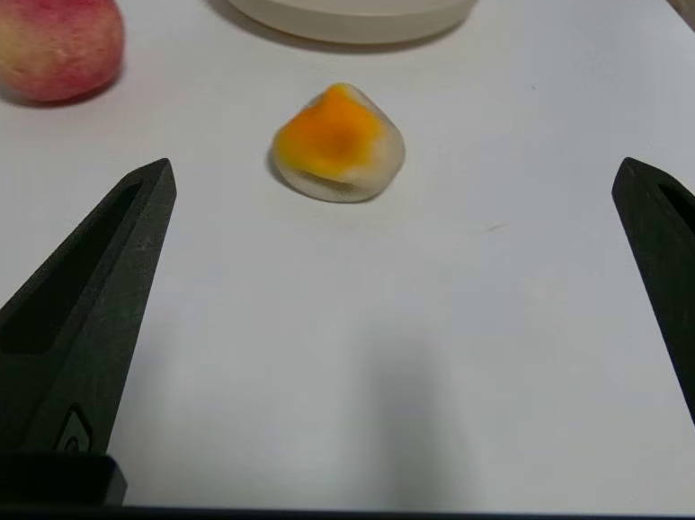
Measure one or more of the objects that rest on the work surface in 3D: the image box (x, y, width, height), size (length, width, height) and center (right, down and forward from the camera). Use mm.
1. orange and white stone: [272, 84, 133, 118]; [61, 36, 44]; [-4, -54, 284] mm

